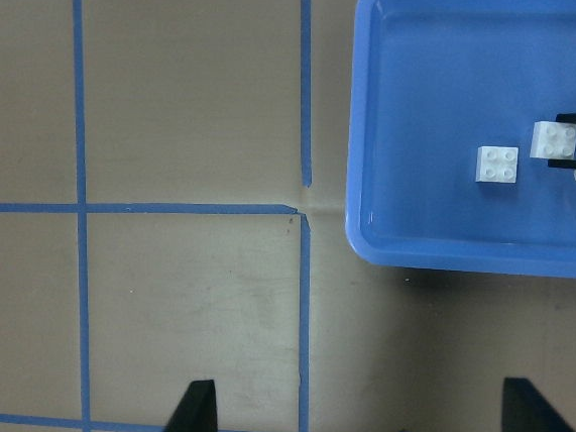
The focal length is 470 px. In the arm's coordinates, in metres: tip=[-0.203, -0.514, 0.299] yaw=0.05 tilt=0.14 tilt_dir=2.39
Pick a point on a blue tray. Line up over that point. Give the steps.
Blue tray: at (467, 58)
Spot straight below the gripper: (371, 268)
Error right in the image ≈ 0.096 m
Error up in the image ≈ 0.201 m
Image right, in the arm's axes = (cos(yaw), sin(yaw)) = (cos(0.05), sin(0.05)) = (0.999, 0.050)
Image up, in the arm's axes = (-sin(yaw), cos(yaw)) = (-0.050, 0.999)
Move = error right × image right + error up × image up = 0.096 × (0.999, 0.050) + 0.201 × (-0.050, 0.999) = (0.086, 0.206) m
Goal = tip + move = (-0.203, -0.514) + (0.086, 0.206) = (-0.117, -0.308) m
Length of the move = √(0.086² + 0.206²) = 0.223 m
Lined up before the move (within 0.02 m)? 0.223 ≥ 0.02, so no
